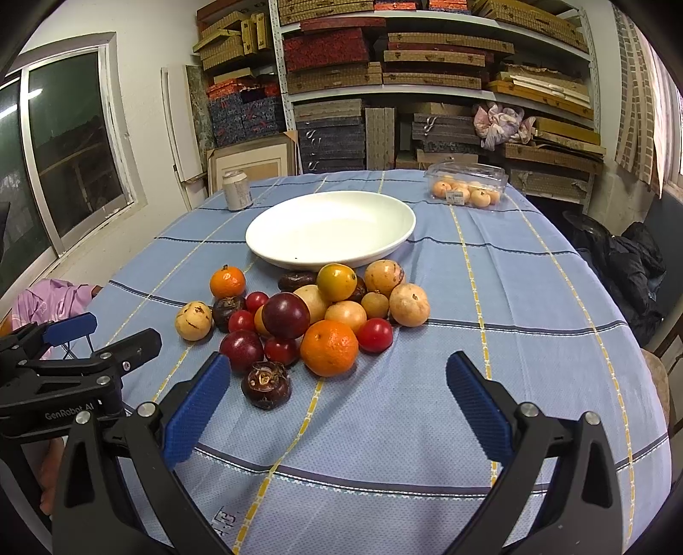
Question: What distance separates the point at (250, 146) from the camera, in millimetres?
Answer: About 1412 mm.

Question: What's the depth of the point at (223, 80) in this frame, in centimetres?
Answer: 127.6 cm or so.

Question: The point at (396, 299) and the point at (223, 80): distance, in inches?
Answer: About 75.5 in apart.

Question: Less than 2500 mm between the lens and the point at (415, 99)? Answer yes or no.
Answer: Yes.

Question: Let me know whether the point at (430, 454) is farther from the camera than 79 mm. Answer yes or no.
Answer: Yes.

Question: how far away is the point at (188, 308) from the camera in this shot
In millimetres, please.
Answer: The depth is 254 mm.

